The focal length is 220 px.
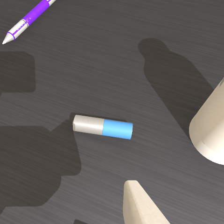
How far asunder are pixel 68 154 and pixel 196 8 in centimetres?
24.8

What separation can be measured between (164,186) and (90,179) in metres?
0.058

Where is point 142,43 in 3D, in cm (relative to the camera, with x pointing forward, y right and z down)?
(26.0, 3.4, -7.8)

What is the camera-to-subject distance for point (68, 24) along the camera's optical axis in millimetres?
271

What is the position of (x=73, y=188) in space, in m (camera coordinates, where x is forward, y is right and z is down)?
(0.173, -0.030, 0.060)

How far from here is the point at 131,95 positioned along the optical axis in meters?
0.221

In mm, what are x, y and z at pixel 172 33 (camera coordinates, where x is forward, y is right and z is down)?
(271, 71, -93)

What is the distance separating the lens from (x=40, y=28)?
0.265 meters

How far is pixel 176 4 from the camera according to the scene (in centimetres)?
30.1

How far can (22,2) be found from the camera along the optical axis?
290mm

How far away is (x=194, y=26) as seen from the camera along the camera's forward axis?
0.280 meters

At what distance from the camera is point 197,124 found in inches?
7.41

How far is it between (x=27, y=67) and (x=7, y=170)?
111 millimetres

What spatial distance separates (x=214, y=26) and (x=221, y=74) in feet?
0.250

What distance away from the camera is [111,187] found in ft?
0.575

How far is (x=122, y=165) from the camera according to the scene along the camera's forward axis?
0.607ft
